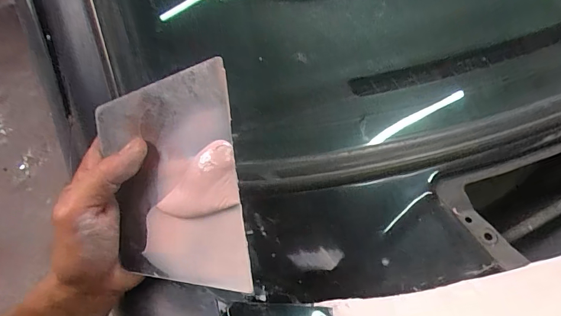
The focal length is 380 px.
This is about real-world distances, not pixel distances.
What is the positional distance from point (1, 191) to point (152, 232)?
1.976m

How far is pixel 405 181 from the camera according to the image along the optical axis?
317 millimetres

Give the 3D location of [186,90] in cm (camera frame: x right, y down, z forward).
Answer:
(-5.9, -4.2, 23.8)

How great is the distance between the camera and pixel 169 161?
0.243 m

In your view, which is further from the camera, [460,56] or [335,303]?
[460,56]

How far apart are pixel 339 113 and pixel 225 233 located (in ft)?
0.503

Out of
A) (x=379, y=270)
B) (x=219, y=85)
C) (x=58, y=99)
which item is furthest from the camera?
(x=58, y=99)

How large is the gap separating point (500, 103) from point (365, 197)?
15.8cm

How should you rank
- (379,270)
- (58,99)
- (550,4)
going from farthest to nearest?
1. (550,4)
2. (58,99)
3. (379,270)

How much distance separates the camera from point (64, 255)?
23.5 cm

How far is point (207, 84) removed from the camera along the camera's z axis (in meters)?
0.233

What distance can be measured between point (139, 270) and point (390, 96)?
269 mm

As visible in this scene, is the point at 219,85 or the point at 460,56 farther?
the point at 460,56

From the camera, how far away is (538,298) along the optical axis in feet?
0.867

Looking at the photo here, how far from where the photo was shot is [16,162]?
1.890 meters

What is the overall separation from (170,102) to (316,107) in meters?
0.135

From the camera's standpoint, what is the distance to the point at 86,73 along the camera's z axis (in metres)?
0.359

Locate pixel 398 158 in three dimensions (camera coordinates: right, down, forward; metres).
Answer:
(0.100, 0.001, 0.322)

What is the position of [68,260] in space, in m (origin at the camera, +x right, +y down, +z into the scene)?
(-0.131, 0.063, 0.235)

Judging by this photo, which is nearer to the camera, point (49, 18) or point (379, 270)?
point (379, 270)

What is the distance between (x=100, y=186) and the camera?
0.231 m

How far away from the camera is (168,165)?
0.243 m

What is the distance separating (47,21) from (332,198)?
324 mm
